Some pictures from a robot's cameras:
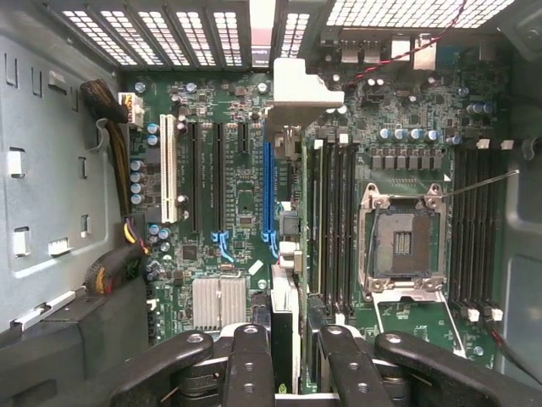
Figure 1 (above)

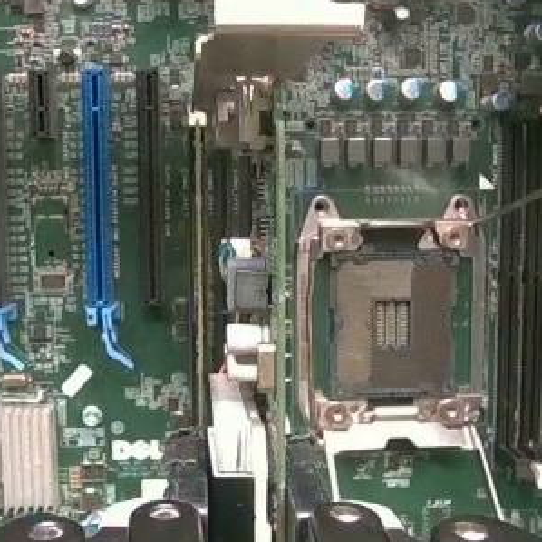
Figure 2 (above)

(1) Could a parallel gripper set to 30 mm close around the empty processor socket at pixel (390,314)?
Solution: no
